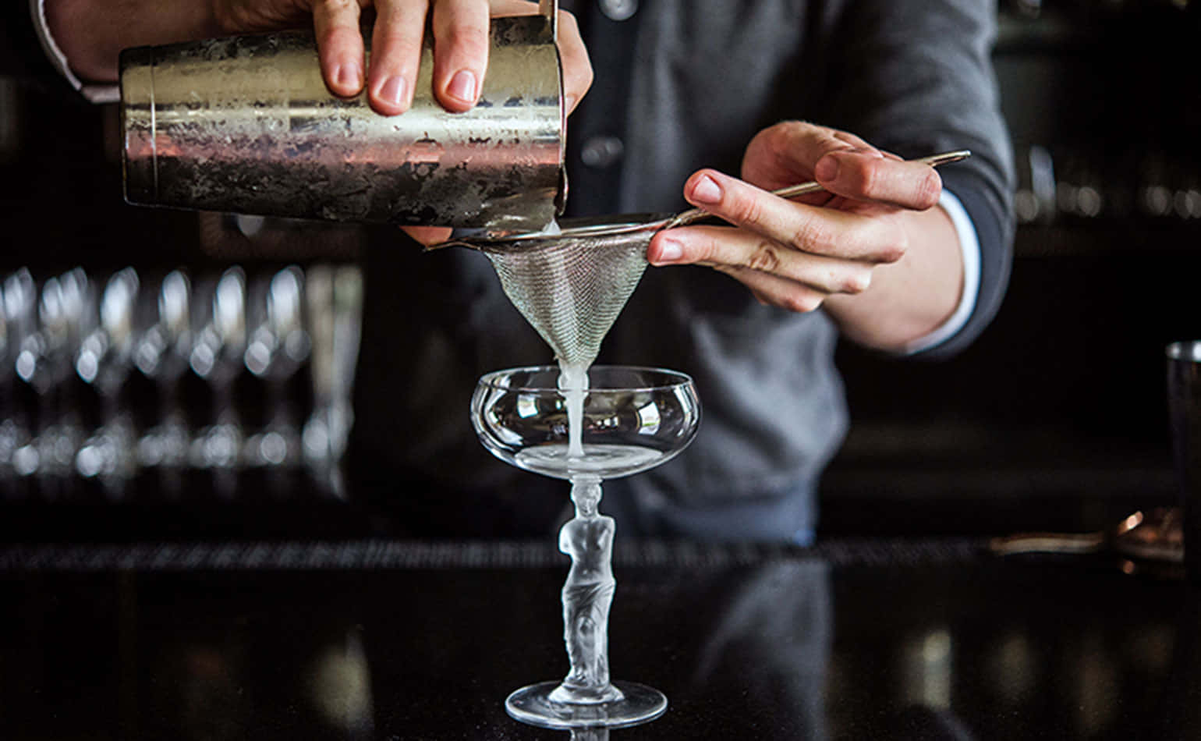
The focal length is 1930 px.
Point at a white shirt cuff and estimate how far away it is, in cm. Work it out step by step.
Location: (968, 276)
Opposite edges: (943, 342), (965, 209)
Size in the image = sqrt((965 - 943)^2 + (342 - 209)^2) = 135 px
Actual size ≈ 7.1 cm
Distance from the camera = focal length * actual size / size in the image = 1930 * 7.1 / 135 = 101.5 cm
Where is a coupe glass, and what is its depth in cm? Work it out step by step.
Location: (608, 449)
Opposite edges: (586, 727), (589, 370)
Size in the image = sqrt((589 - 586)^2 + (727 - 370)^2) = 357 px
Actual size ≈ 14.5 cm
Distance from the camera = focal length * actual size / size in the image = 1930 * 14.5 / 357 = 78.4 cm
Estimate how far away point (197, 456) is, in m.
1.735
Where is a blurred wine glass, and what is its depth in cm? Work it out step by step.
Location: (111, 383)
Opposite edges: (106, 489), (115, 273)
Size in the image = sqrt((115 - 106)^2 + (489 - 273)^2) = 216 px
Actual size ≈ 19.2 cm
Distance from the camera = focal length * actual size / size in the image = 1930 * 19.2 / 216 = 171.6 cm
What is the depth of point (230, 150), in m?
0.749
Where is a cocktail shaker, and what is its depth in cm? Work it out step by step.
Location: (344, 143)
Opposite edges: (124, 125), (560, 143)
Size in the image = sqrt((560 - 124)^2 + (143 - 125)^2) = 436 px
Actual size ≈ 17.0 cm
Distance from the camera = focal length * actual size / size in the image = 1930 * 17.0 / 436 = 75.3 cm
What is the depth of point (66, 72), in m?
0.943
